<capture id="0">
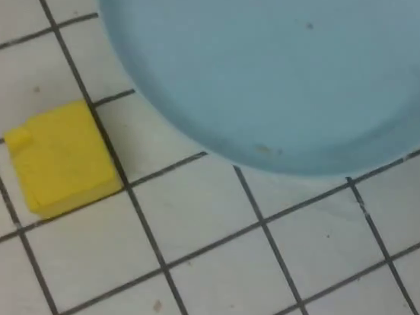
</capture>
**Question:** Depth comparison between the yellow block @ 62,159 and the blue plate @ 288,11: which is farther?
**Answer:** Looks like the blue plate.

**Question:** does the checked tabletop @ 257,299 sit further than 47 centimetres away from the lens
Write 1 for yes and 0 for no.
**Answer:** 0

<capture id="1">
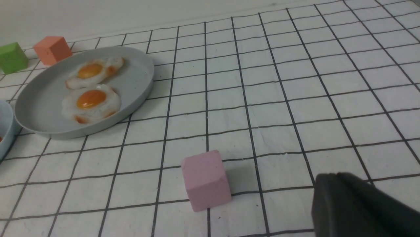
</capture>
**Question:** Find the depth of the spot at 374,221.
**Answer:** Looks like 8.3 centimetres.

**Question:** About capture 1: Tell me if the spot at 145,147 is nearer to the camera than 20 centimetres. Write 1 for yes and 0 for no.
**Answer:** 0

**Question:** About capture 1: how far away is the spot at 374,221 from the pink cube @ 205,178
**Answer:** Approximately 17.0 centimetres.

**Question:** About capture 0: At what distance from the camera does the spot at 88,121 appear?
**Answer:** Looks like 28.6 centimetres.

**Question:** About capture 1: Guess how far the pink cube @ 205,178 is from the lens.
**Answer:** Estimated at 24.3 centimetres.

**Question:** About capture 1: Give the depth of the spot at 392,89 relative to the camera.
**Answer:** Looks like 34.2 centimetres.

